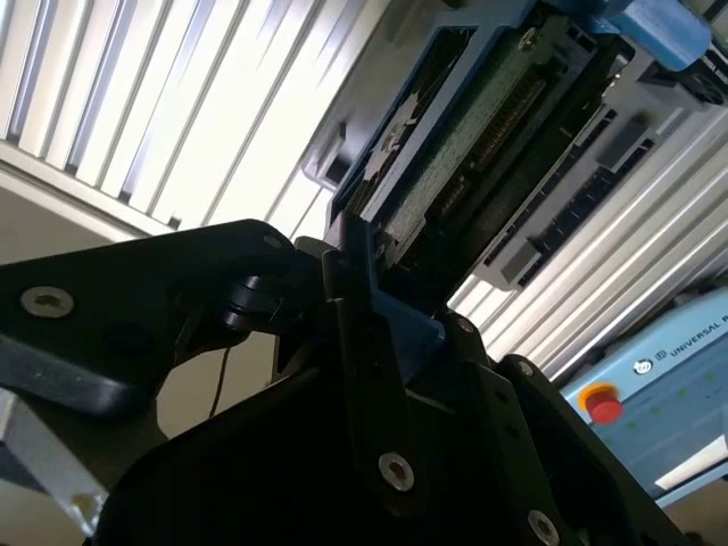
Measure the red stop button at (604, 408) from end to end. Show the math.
True size ≈ 2.9 cm
Edges: (604, 391), (604, 423)
Size in the image = 423 − 391 = 32 px
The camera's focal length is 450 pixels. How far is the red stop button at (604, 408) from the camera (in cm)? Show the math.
Distance from the camera = focal length × true size / size in the image = 450 × 2.9 / 32 = 40.8 cm
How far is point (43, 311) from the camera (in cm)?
6.6
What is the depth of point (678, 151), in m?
0.337
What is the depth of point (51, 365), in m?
0.061
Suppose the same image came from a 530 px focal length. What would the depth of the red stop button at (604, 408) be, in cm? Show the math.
Distance from the camera = focal length × true size / size in the image = 530 × 2.9 / 32 = 48.0 cm
